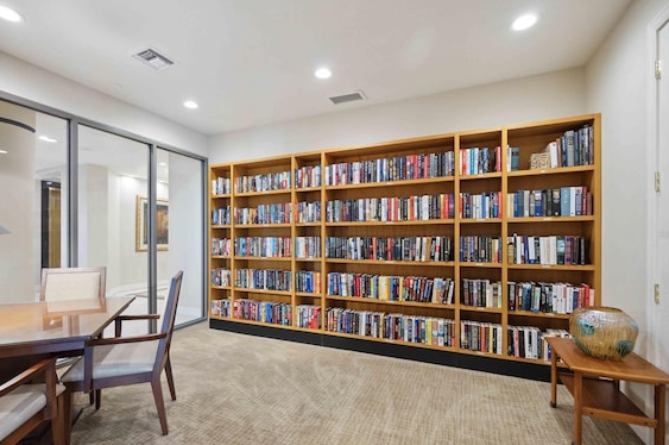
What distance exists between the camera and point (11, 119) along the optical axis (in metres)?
2.56

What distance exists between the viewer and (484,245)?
292cm

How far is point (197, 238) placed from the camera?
4.45 meters

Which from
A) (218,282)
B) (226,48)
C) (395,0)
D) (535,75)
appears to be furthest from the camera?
(218,282)

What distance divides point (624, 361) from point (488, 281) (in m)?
1.12

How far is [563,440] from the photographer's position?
188 cm

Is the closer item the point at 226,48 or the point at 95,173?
the point at 226,48

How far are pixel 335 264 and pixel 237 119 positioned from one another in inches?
88.6

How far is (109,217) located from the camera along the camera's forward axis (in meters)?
3.47

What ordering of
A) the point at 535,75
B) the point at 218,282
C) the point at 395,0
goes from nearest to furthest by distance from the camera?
1. the point at 395,0
2. the point at 535,75
3. the point at 218,282

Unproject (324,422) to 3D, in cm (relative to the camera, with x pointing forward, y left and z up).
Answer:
(201, 7, -136)

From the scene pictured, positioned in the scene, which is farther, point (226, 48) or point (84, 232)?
point (84, 232)

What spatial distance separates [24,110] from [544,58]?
4563 millimetres

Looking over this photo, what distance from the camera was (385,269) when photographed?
3.53 meters

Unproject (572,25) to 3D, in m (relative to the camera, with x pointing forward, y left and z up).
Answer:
(2.31, -1.68, 1.39)

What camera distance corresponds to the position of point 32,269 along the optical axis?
266 cm

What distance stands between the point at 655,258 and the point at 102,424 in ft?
11.8

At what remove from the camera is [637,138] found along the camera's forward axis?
6.76ft

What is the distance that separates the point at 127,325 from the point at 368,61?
14.1ft

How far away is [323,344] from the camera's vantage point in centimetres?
346

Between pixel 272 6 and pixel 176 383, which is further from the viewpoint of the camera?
pixel 176 383

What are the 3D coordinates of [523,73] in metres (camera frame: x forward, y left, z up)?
(2.96, -1.73, 1.37)

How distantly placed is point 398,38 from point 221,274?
3.39 m
